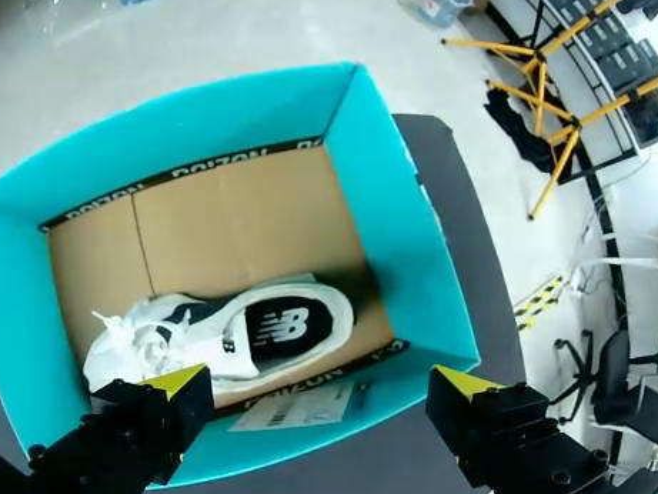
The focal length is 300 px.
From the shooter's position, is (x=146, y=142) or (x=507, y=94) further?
(x=507, y=94)

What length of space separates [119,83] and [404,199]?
1520 mm

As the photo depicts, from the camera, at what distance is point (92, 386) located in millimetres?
213

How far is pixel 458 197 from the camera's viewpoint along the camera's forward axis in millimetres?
435

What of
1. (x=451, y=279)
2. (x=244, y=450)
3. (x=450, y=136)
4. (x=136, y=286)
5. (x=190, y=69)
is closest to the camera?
(x=244, y=450)

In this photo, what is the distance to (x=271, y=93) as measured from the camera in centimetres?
24.5

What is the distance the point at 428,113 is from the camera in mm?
1453

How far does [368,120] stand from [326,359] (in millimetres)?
259

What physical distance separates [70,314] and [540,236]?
2078 mm

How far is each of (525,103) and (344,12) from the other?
4.800ft

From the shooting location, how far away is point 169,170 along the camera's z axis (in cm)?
30.2

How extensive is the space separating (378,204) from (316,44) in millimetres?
1480

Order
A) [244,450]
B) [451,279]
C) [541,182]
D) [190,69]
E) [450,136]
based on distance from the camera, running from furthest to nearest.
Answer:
1. [541,182]
2. [190,69]
3. [450,136]
4. [451,279]
5. [244,450]

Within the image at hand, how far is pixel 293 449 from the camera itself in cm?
17.4

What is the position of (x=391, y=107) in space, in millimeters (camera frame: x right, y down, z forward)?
(316, -703, 1390)

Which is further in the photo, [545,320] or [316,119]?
[545,320]

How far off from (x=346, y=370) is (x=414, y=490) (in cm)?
25.6

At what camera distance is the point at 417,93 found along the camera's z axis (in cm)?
146.1

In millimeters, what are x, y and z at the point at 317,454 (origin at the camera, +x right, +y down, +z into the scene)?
(-13, 260, 315)

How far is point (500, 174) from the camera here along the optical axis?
4.994ft

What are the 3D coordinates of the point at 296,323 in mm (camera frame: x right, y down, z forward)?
(-32, 75, 291)

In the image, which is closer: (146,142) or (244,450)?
(244,450)

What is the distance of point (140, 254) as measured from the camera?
30.2cm
